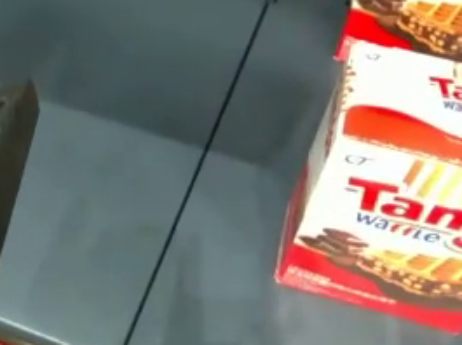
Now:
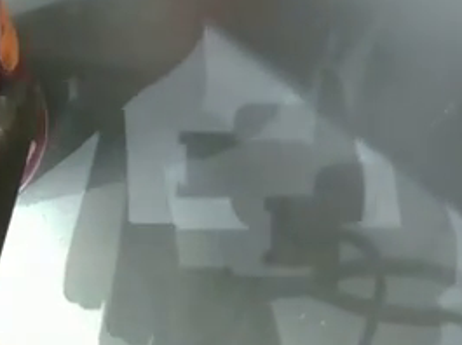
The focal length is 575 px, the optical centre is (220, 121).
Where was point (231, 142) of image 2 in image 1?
out of view
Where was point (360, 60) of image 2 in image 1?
[56, 73]
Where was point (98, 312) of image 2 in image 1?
out of view
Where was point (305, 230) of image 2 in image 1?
[26, 173]
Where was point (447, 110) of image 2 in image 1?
[119, 85]
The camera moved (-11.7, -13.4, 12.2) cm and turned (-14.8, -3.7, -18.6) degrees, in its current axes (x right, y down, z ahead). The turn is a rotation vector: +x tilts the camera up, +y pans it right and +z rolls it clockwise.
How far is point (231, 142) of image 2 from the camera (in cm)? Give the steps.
Match in image 1: out of view, so can't triangulate
Depth by eye ≈ 22.7 cm
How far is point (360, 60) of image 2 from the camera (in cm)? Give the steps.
Match in image 1: (56, 73)
Lens distortion: small
Corrected for the turn = (56, 73) rotated by (14.8, 3.7, 18.6) degrees = (135, -127)
Parallax in x = 135 - 360 = -225 px
Pixels from centre = 135 - 220 = -85 px
Depth = (focal length · move right - pixels from centre · move ahead) / parallax = (575 · (-11.7) - (-85) · 12.2) / (-225) = (-6727.5 - (-1037)) / (-225) = -5690.5 / (-225) = 25.3 cm
